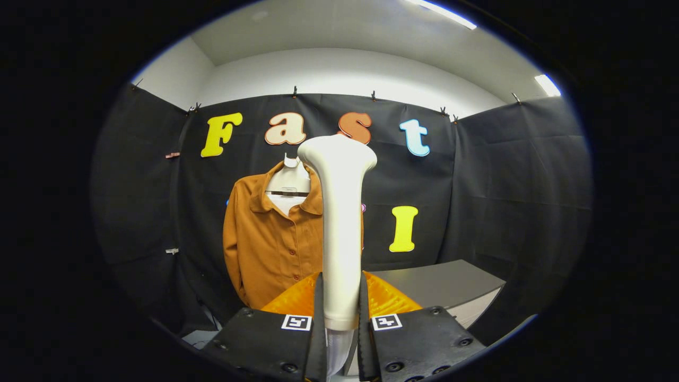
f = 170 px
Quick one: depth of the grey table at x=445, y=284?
17.8 inches

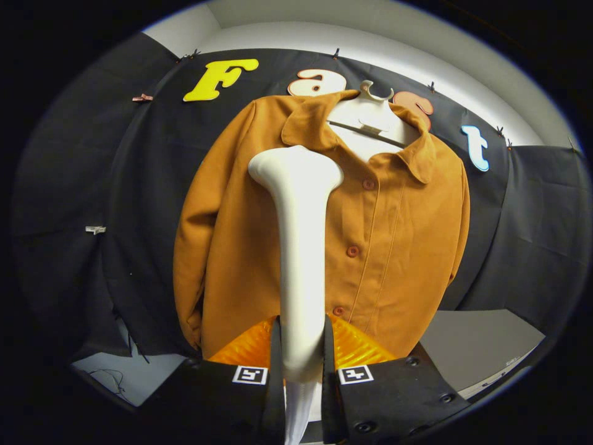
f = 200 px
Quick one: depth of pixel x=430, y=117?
24.7 inches

